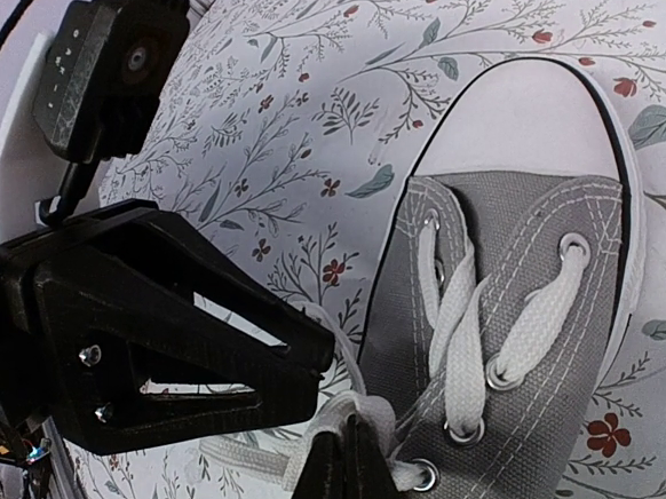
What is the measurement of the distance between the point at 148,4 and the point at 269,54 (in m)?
0.280

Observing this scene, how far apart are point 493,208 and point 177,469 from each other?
0.223m

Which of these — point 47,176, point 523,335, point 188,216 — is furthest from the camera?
point 188,216

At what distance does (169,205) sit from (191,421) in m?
0.268

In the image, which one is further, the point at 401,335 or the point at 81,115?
the point at 401,335

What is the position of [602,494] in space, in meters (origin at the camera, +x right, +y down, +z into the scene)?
(0.083, 0.077, 0.084)

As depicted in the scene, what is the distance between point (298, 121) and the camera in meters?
0.254

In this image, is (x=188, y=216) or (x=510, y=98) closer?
(x=510, y=98)

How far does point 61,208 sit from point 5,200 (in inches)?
0.81

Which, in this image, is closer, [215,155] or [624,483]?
[624,483]

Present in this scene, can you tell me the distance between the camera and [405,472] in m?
0.080

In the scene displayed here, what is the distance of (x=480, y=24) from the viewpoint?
0.188 m

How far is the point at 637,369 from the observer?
0.305 ft

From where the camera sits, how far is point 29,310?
3.13 inches

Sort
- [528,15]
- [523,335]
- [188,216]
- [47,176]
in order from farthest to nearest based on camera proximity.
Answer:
[188,216], [528,15], [47,176], [523,335]

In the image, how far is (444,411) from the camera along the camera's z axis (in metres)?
0.083

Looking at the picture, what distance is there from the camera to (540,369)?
0.245ft

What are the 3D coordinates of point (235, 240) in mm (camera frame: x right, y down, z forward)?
(-62, -5, 243)

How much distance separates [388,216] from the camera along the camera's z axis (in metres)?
0.177

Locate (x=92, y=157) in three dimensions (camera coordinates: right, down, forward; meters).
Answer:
(-0.067, -0.025, 0.092)

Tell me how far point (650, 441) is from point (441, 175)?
0.110 meters

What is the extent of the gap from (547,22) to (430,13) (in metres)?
0.084

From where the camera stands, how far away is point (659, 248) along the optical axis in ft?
0.328
